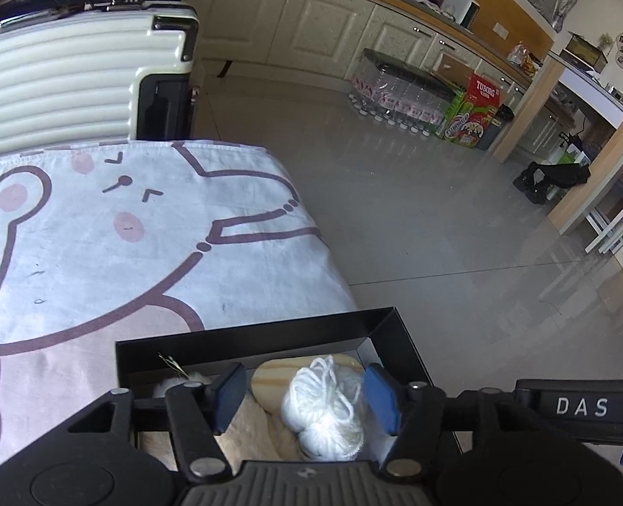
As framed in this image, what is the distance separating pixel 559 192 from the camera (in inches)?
55.69

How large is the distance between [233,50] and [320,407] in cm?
127.2

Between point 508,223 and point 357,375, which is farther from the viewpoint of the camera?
point 508,223

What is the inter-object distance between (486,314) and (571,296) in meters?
0.61

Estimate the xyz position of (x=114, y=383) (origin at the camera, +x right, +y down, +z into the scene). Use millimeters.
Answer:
(-145, 91, 197)

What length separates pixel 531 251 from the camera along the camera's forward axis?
3.286ft

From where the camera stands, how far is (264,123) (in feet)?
3.04

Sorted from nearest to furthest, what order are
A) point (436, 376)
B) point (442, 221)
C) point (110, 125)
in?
1. point (110, 125)
2. point (436, 376)
3. point (442, 221)

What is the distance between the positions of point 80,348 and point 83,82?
31.9cm

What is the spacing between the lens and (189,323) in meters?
0.25

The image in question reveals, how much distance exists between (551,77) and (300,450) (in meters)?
1.94

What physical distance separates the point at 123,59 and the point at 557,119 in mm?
2712

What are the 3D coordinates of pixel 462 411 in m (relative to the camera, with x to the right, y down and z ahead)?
(0.045, 0.045, 0.082)

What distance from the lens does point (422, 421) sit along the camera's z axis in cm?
7.3

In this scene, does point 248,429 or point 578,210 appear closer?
point 248,429

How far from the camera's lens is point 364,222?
734mm

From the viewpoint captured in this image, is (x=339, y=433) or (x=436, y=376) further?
(x=436, y=376)

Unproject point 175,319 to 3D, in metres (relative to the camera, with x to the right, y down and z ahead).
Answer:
(-0.111, 0.053, 0.250)

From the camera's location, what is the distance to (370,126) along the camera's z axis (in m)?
1.18

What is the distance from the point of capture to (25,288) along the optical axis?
214mm

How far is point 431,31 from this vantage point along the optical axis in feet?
3.91

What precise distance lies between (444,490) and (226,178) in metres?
0.40

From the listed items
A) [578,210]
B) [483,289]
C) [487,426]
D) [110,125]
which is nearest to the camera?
[487,426]
